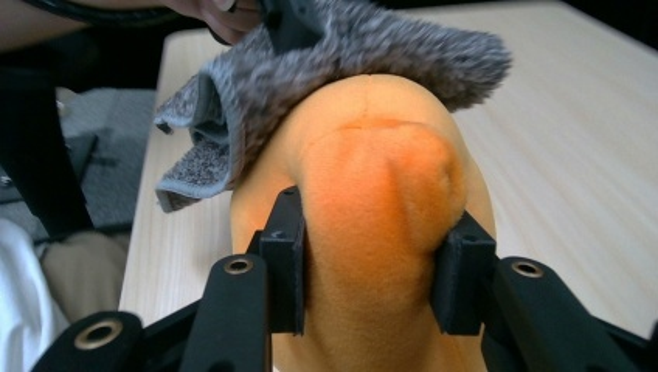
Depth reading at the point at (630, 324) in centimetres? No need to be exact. 19
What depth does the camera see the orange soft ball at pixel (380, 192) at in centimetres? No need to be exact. 7
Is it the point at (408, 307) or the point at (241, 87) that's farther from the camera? point at (241, 87)
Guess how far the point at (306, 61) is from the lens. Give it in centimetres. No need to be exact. 12
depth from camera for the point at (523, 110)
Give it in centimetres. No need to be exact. 34
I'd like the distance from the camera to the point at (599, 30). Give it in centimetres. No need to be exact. 47
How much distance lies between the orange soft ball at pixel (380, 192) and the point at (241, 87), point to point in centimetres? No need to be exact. 7
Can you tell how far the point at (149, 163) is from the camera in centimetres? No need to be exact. 28
